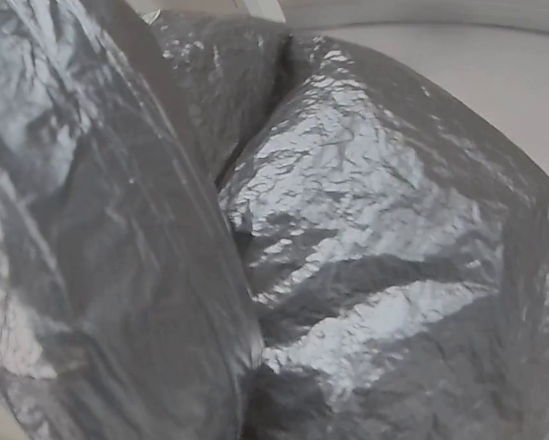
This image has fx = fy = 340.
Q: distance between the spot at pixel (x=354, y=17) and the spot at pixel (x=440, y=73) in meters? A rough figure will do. Looks like 0.21 meters.
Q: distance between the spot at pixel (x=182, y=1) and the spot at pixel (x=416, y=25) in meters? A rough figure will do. Looks like 0.44 meters.
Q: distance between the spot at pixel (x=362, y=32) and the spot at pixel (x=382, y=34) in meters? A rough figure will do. Looks like 0.04 meters.
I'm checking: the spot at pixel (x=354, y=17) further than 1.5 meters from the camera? No.
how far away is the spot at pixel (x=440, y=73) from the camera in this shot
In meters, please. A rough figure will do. That's 0.55 meters.
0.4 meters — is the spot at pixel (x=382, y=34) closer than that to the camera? No.
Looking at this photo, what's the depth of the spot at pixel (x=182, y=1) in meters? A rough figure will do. Looks like 0.60 meters.
